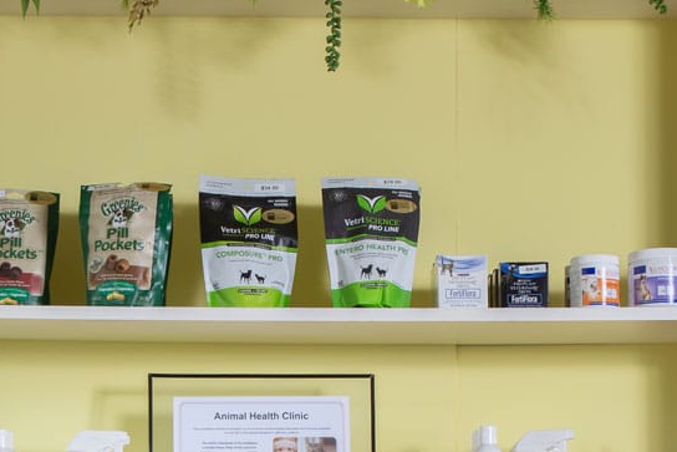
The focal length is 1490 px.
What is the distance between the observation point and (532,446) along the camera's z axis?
92.3 inches

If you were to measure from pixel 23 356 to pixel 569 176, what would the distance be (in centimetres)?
97

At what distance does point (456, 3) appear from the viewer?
247 centimetres

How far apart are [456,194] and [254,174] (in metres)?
0.34

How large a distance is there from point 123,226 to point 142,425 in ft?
1.22

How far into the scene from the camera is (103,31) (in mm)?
2507

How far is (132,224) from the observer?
2.29 metres

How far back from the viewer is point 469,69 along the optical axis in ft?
8.38

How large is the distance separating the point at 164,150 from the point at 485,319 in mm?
634

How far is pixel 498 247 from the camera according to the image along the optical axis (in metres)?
2.54

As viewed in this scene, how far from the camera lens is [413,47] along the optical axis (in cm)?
255

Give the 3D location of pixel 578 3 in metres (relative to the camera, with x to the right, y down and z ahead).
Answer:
(0.40, -0.37, 2.48)

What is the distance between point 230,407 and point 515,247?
1.85 ft

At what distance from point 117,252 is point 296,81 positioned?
0.47 m

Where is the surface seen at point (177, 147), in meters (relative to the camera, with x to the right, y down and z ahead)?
(-0.27, -0.13, 2.51)

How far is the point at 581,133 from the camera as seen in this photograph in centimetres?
257

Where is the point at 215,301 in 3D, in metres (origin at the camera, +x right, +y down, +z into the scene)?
(-0.19, 0.12, 2.30)

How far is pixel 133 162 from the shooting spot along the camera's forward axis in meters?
2.50
